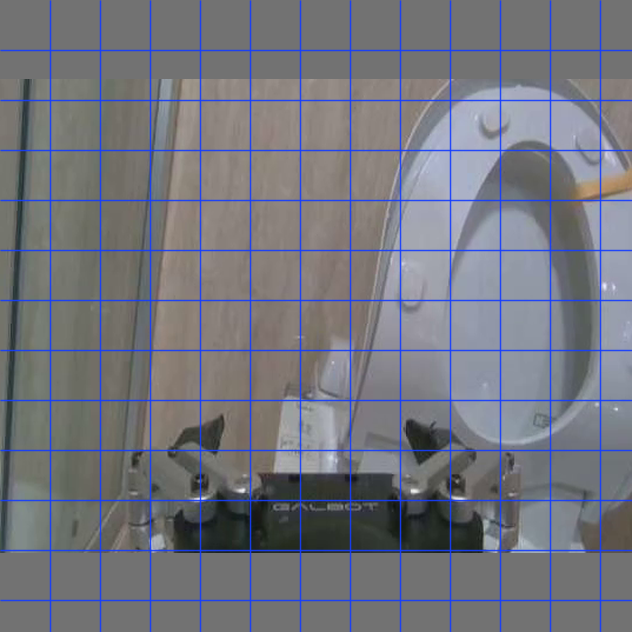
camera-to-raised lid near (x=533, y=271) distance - 57cm.
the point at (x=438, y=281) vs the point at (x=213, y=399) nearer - The point at (x=438, y=281).
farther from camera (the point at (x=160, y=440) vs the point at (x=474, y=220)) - The point at (x=160, y=440).
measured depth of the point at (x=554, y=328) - 56cm.
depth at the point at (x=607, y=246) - 50cm.
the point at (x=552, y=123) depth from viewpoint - 51cm.
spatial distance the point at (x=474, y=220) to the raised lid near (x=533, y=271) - 10cm.
